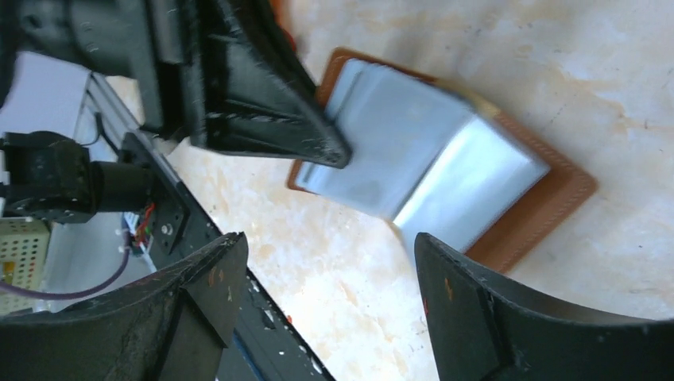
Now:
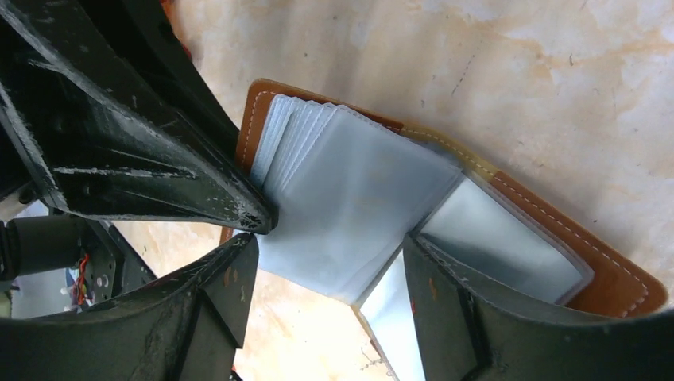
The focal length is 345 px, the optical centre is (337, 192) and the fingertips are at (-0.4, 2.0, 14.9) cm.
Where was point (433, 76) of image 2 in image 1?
[528, 113]
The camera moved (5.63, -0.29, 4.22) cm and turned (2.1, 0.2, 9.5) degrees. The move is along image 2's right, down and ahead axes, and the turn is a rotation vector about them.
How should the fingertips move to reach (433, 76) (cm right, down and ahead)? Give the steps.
Same point in image 1: (528, 113)
Lens distortion: small
Corrected for the turn = (528, 113) rotated by (-2.1, -0.2, -9.5) degrees = (510, 96)
Parallax in x = 510 − 433 = 77 px
Pixels from centre = 510 − 337 = 173 px
Depth = (focal length × move right − pixels from centre × move ahead) ÷ parallax = (345 × 5.63 − 173 × 4.22) ÷ 77 = (1942.35 − 730.06) ÷ 77 = 1212.29 ÷ 77 = 15.7 cm
Right of the camera = (x − centre x) × depth ÷ focal length = (433 − 337) × 15.7 ÷ 345 = 4.4 cm
Down from the camera = (y − centre y) × depth ÷ focal length = (76 − 192) × 15.7 ÷ 345 = -5.3 cm
Offset = (right, down, depth) − fingertips = (4.4, -5.3, 15.7) − (-0.4, 2.0, 14.9) = (4.8, -7.3, 0.8) cm
If I closed now, would that point be between the fingertips? no
